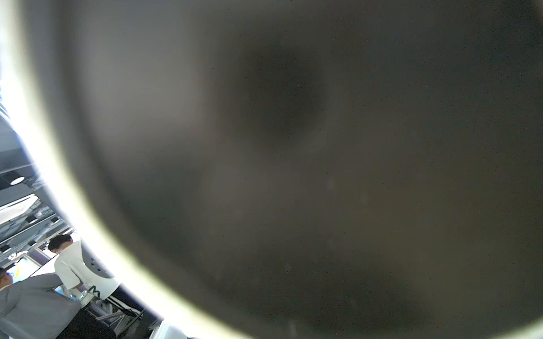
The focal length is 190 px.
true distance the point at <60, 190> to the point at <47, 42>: 2.7 cm.
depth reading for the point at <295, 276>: 4.3 cm.
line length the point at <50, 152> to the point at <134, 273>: 2.3 cm.
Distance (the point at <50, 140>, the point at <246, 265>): 4.0 cm.
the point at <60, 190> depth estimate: 2.9 cm.
